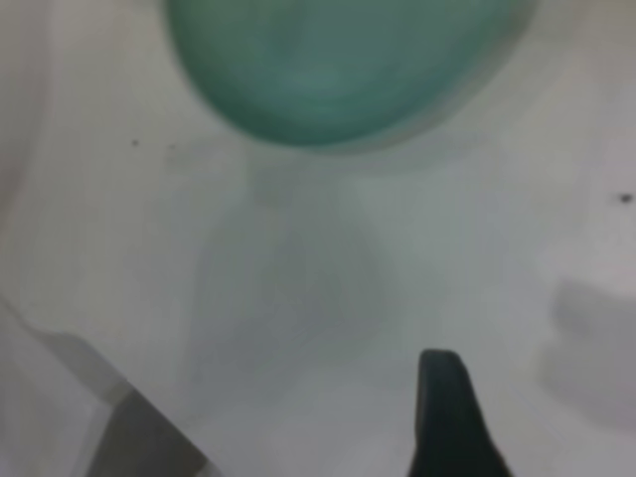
Which one is deeper in the image, point (267,30) or point (35,146)?
point (35,146)

What's the range from the camera to point (619,300), in cm? Digits only.
25.5

Is distance camera to point (615,418) smaller than 10 centimeters?
no

If I'm looking through this camera, how far away is point (81,159), in cm? Digits only.
41.5

Give the depth of point (593,317) relative to the camera. Use cm. Digits only.
26.0

If I drew a straight line from point (267,30) to point (593,317), how long would it be, in cm? Digits only.
22.2

